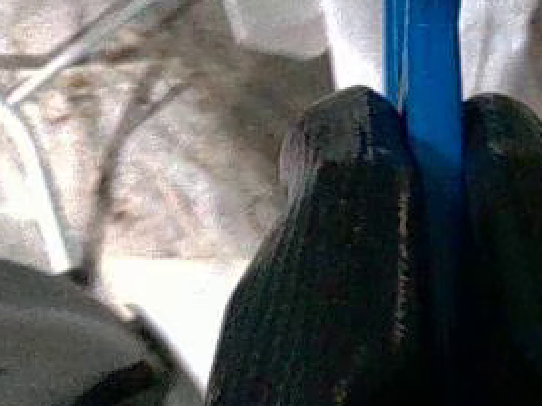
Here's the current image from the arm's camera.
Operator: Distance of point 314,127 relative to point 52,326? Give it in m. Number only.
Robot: 0.350
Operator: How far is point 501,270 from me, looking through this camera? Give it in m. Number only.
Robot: 0.065
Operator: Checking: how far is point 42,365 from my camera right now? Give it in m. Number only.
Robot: 0.413
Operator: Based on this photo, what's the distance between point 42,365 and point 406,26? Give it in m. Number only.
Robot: 0.369
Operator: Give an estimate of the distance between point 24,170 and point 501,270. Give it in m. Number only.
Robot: 1.036
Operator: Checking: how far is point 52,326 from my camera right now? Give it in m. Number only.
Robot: 0.412
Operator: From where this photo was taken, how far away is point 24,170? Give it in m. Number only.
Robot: 1.047
